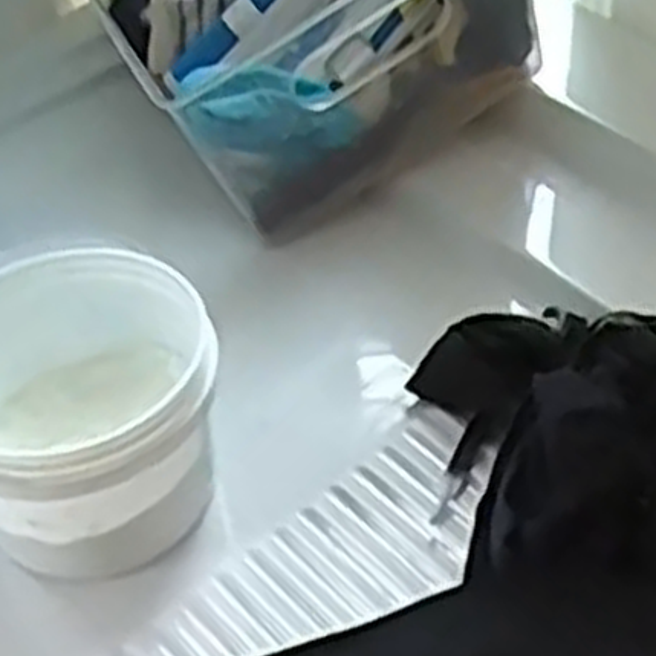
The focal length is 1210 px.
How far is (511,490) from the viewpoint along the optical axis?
52.8 centimetres

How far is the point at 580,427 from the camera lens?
52.7 cm

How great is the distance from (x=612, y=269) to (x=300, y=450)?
10.21 inches

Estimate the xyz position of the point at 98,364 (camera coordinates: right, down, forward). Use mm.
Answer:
(-111, 17, 606)

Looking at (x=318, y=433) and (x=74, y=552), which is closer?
(x=74, y=552)

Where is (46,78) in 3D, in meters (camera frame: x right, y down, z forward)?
(-0.204, -0.182, 0.888)

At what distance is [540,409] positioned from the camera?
0.543m

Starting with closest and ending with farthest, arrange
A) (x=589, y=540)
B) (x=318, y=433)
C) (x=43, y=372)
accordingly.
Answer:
(x=589, y=540)
(x=43, y=372)
(x=318, y=433)

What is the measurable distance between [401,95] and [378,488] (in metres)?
0.232

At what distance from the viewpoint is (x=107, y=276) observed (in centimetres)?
57.2

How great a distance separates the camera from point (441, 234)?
765mm

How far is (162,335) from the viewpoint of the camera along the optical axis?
61.1 cm

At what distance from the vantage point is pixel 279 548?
0.576 metres

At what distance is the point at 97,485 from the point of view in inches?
20.02

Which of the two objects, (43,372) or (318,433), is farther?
(318,433)

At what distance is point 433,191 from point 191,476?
0.900 ft

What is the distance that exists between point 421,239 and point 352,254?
0.156ft

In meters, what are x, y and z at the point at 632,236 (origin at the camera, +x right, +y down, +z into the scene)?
(0.217, -0.065, 0.848)

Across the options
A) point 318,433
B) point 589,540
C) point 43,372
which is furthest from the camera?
point 318,433

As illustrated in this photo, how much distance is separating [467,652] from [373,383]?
321 mm

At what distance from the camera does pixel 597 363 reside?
22.46 inches

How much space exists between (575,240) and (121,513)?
457 mm
